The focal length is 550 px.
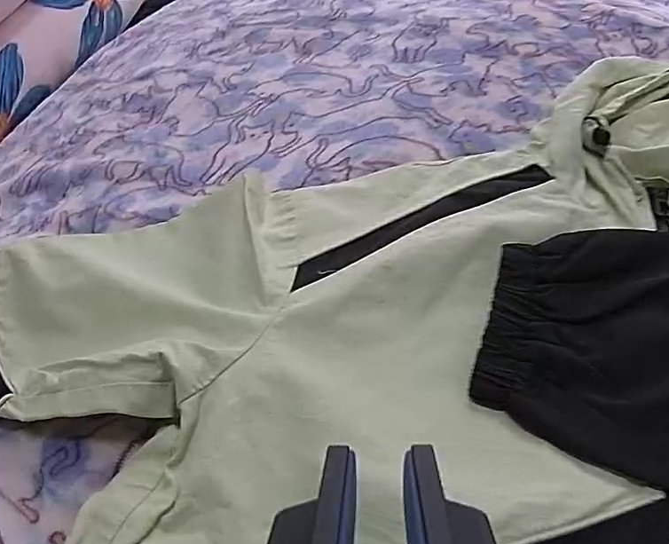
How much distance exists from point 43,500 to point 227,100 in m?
0.458

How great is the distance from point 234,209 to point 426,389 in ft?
0.639

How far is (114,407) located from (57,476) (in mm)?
66

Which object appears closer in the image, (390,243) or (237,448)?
(237,448)

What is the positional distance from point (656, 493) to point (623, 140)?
1.007 ft

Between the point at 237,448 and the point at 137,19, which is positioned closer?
the point at 237,448

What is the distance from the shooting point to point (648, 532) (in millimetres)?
197

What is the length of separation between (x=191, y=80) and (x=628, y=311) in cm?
56.2

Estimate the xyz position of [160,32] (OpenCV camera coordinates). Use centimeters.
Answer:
(-29.0, -39.6, 80.1)

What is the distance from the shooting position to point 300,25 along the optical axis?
2.293 feet

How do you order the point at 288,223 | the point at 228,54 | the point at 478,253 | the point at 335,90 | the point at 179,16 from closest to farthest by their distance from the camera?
the point at 478,253, the point at 288,223, the point at 335,90, the point at 228,54, the point at 179,16

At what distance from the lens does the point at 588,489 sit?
8.60 inches

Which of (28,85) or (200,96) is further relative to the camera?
(28,85)

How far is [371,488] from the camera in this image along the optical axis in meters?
0.238

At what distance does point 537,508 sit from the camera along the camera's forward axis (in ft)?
0.705

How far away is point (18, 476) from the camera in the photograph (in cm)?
27.4

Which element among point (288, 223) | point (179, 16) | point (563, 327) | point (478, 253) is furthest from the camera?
point (179, 16)

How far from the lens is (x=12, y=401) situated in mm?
287

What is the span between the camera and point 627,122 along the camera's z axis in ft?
1.373

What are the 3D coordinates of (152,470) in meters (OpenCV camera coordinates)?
(-0.095, 0.099, 0.253)

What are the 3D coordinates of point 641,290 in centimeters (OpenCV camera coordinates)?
(18.5, 0.8, 29.2)

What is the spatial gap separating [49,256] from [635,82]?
21.60 inches

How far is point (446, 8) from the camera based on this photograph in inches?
26.55
